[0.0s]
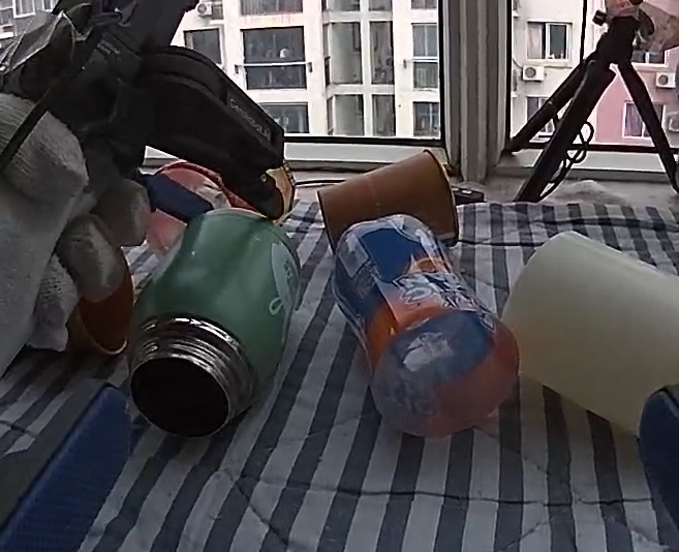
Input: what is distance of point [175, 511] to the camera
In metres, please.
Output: The estimated depth of point [175, 511] from the camera is 0.245 m.
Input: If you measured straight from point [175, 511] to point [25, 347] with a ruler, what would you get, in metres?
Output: distance from point [175, 511] to point [25, 347] is roughly 0.176 m
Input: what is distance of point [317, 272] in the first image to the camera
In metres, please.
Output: The camera is separated from point [317, 272] in the first image by 0.441 m.
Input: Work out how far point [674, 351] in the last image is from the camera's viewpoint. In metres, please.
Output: The range from the camera to point [674, 351] in the last image is 0.230 m.
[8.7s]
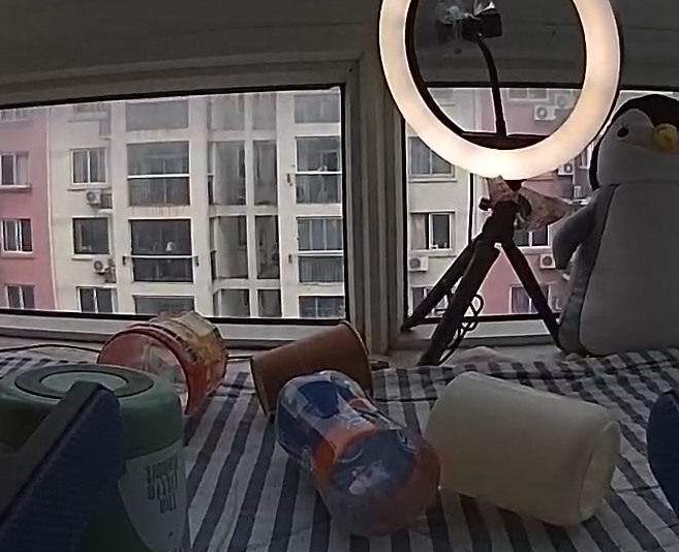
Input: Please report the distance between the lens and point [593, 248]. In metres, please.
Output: In this image, the depth of point [593, 248] is roughly 0.656 m.
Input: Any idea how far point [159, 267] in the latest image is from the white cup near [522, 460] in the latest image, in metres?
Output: distance from point [159, 267] in the latest image to the white cup near [522, 460] in the latest image is roughly 0.593 m
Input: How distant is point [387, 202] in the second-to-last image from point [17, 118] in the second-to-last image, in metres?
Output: Going straight from point [17, 118] in the second-to-last image to point [387, 202] in the second-to-last image covers 0.271 m.
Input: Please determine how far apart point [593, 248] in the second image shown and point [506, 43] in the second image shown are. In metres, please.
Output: A straight line from point [593, 248] in the second image shown to point [506, 43] in the second image shown would be 0.242 m long.
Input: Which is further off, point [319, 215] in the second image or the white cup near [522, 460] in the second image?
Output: Comparing the white cup near [522, 460] in the second image and point [319, 215] in the second image, the more distant object is point [319, 215] in the second image.
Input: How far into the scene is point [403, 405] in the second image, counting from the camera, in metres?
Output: The z-distance from the camera to point [403, 405] in the second image is 0.531 m.
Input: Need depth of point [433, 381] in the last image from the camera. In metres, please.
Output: Measured from the camera, point [433, 381] in the last image is 0.582 m away.
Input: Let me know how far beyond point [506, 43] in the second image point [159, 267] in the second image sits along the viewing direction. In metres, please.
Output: From the camera, point [159, 267] in the second image is more distant than point [506, 43] in the second image by 0.167 m.
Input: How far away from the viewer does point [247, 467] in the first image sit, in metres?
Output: Point [247, 467] in the first image has a depth from the camera of 0.269 m.
